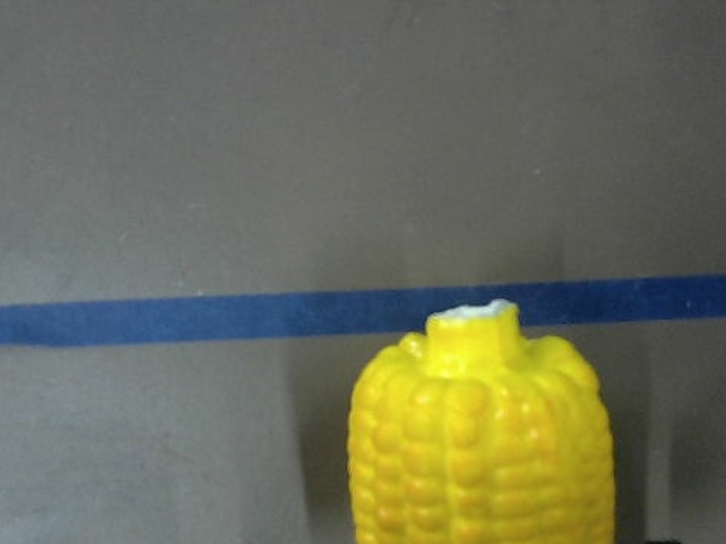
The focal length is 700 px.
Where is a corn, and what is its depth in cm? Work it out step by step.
Pixel: (481, 478)
Endpoints: (350, 487), (613, 487)
Apparent size = 613 - 350 = 263 px
True size ≈ 4.9 cm
Depth = focal length * true size / apparent size = 700 * 4.9 / 263 = 13.0 cm
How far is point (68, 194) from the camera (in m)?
0.148
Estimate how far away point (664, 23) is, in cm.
14.6
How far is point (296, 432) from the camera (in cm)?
16.2
